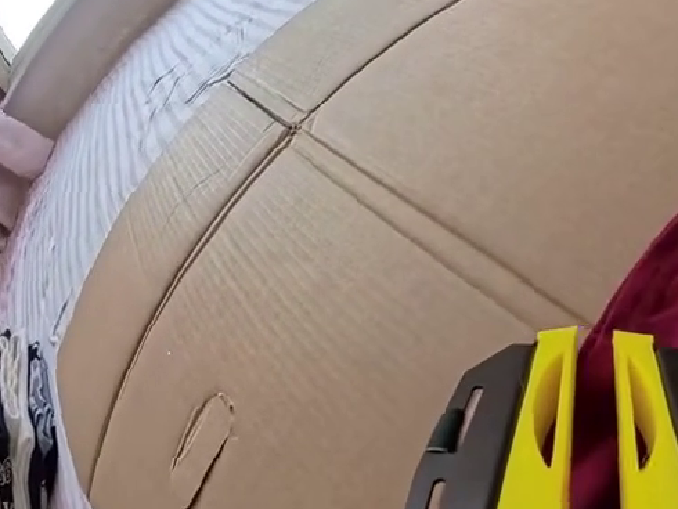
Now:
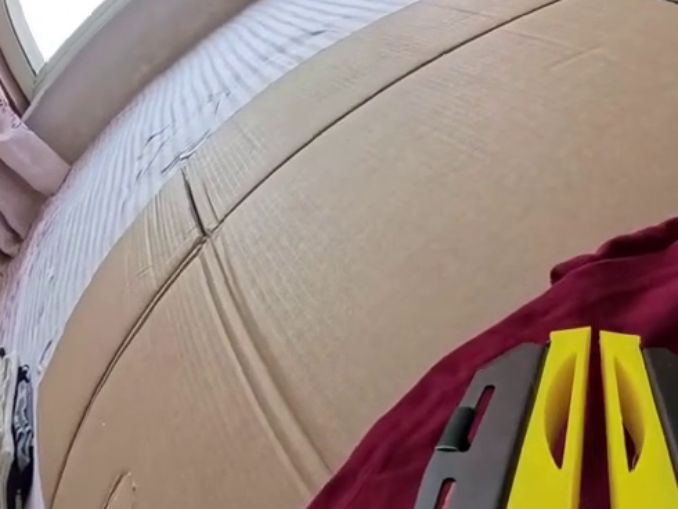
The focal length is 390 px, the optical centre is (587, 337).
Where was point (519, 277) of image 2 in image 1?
out of view
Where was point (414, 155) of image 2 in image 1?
[548, 42]
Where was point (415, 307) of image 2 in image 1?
[610, 160]
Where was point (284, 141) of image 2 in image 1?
[370, 38]
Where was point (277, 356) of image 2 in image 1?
[453, 213]
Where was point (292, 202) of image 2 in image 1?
[414, 84]
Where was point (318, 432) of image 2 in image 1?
[532, 273]
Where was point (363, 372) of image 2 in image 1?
[571, 215]
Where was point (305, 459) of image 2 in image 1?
[520, 302]
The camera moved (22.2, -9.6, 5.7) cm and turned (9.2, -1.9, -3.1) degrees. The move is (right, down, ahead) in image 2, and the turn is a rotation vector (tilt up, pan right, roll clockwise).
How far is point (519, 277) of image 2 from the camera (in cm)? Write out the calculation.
In image 1: out of view, so can't triangulate
Depth: about 38.4 cm
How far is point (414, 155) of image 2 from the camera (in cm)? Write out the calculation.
In image 1: (548, 42)
Lens distortion: too large to triangulate
Depth: about 47.8 cm
